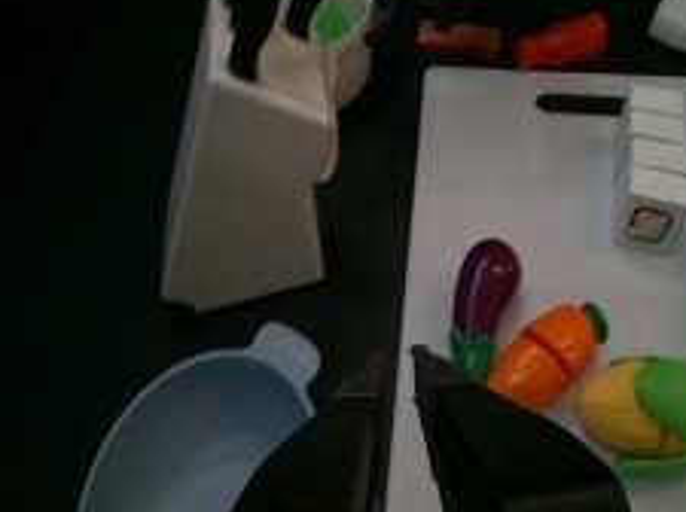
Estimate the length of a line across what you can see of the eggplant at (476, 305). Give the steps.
Actual size ≈ 2.8 cm
Edge pixels: (454, 298), (500, 313)
Apparent size = sqrt((500 - 454)^2 + (313 - 298)^2) = 48 px
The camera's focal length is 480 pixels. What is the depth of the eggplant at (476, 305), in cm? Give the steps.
Depth = focal length * actual size / apparent size = 480 * 2.8 / 48 = 28.0 cm
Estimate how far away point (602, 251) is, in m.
0.319
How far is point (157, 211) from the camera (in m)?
0.352
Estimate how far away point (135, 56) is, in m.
0.430
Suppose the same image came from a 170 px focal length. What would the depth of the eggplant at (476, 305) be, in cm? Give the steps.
Depth = focal length * actual size / apparent size = 170 * 2.8 / 48 = 9.9 cm
